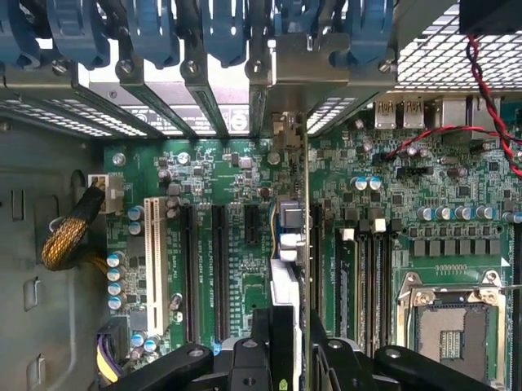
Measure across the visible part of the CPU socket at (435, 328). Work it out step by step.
True size ≈ 7.7 cm
Edges: (396, 328), (505, 328)
Apparent size = 505 − 396 = 109 px
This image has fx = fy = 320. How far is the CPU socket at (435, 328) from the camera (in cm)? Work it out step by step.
Distance from the camera = focal length × true size / apparent size = 320 × 7.7 / 109 = 22.6 cm
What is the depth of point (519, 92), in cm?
18.0
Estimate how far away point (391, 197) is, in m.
0.215
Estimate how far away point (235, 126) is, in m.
0.209
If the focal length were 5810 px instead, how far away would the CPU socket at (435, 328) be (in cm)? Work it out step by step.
Distance from the camera = focal length × true size / apparent size = 5810 × 7.7 / 109 = 410.4 cm
